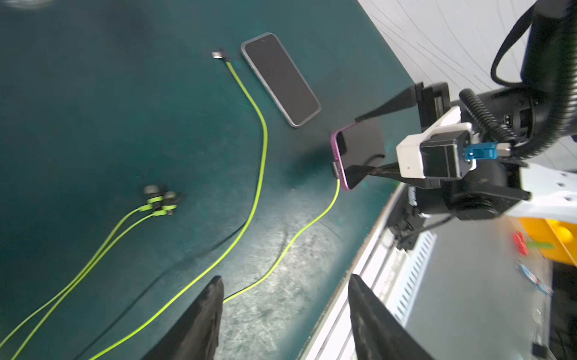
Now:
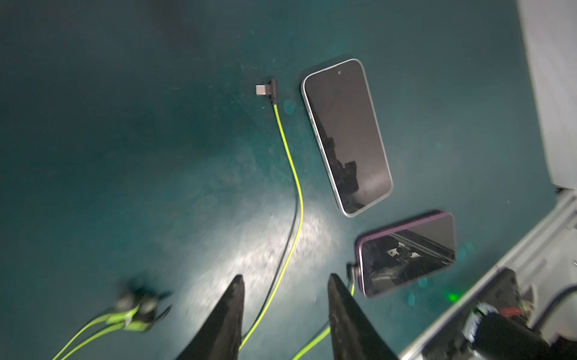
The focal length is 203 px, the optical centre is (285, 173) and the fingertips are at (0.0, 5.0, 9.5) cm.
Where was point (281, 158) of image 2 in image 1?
[240, 94]
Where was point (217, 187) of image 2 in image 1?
[202, 115]
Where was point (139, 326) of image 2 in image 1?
[166, 211]
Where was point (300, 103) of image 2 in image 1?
[244, 62]
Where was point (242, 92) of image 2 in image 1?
[205, 59]
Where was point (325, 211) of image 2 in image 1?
[281, 127]
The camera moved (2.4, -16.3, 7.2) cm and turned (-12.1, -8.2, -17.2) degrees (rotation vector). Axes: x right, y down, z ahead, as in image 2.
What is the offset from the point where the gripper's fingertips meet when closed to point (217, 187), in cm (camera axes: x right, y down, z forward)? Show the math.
In image 1: (202, 115)
Lens distortion: small
Without the rotation = (202, 115) rotated by (12.1, 8.2, 17.2) degrees = (256, 49)
Shift in y = 49 - 187 = -138 px
Pixels from centre = 49 - 173 = -124 px
Depth = (focal length × move down - pixels from centre × move ahead) / shift = (203 × (-16.3) - (-124) × 7.2) / (-138) = (-3308.9 - (-892.8)) / (-138) = -2416.1 / (-138) = 17.5 cm
Right of the camera = (x - centre x) × depth / focal length = (217 - 285) × 17.5 / 203 = -5.9 cm
Down from the camera = (y - centre y) × depth / focal length = (187 - 173) × 17.5 / 203 = 1.2 cm
Offset = (right, down, depth) - fingertips = (-5.9, 1.2, 17.5) - (0.0, 5.0, 9.5) = (-5.9, -3.8, 8.0) cm
Between the fingers? no
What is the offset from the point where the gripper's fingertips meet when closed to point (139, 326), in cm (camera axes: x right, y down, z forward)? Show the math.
In image 1: (166, 211)
Lens distortion: small
Without the rotation = (166, 211) rotated by (12.1, 8.2, 17.2) degrees = (203, 137)
Shift in y = 137 - 326 = -189 px
Pixels from centre = 137 - 173 = -36 px
Depth = (focal length × move down - pixels from centre × move ahead) / shift = (203 × (-16.3) - (-36) × 7.2) / (-189) = (-3308.9 - (-259.2)) / (-189) = -3049.7 / (-189) = 16.1 cm
Right of the camera ≈ -11.6 cm
Down from the camera ≈ 11.4 cm
Offset = (right, down, depth) - fingertips = (-11.6, 11.4, 16.1) - (0.0, 5.0, 9.5) = (-11.6, 6.4, 6.6) cm
Between the fingers? no
